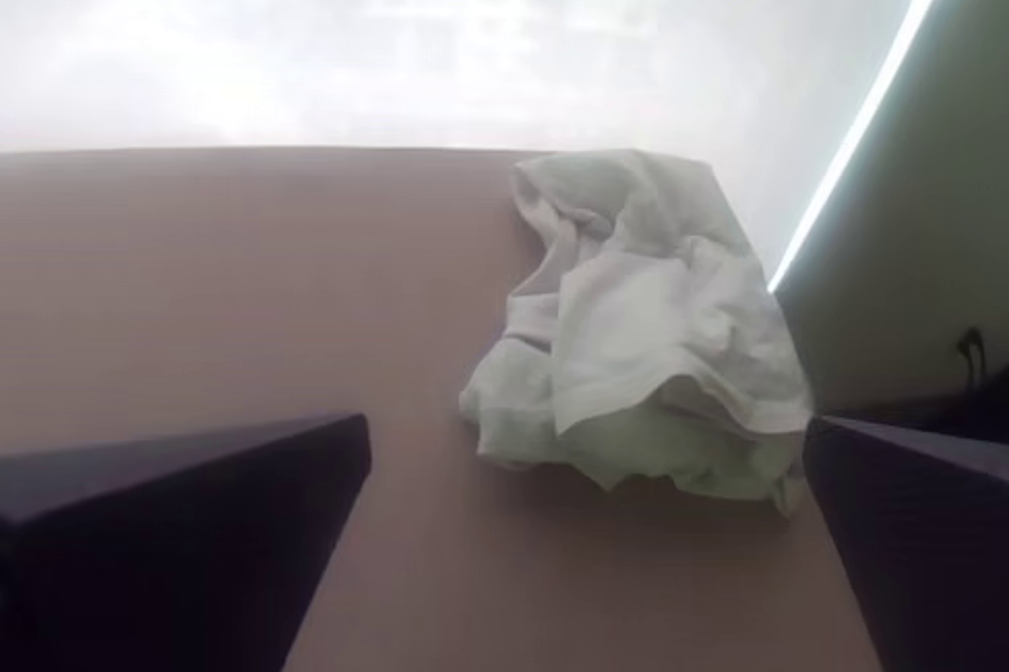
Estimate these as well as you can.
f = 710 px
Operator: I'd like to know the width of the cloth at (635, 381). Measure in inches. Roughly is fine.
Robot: roughly 7 inches
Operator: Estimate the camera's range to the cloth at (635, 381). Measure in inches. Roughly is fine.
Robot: roughly 13 inches
